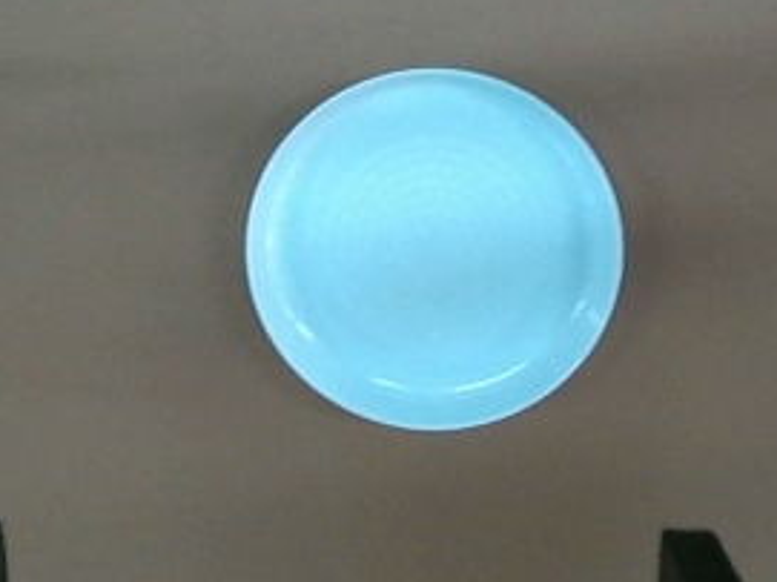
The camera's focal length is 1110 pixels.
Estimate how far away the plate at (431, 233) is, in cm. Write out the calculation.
Actual span ≈ 18.5 cm
Edge pixels: (248, 249), (623, 249)
Span in the image = 623 - 248 = 375 px
Depth = focal length × actual span / span in the image = 1110 × 18.5 / 375 = 54.8 cm
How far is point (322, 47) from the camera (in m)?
0.546
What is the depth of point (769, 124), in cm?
54.3
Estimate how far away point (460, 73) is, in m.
0.540
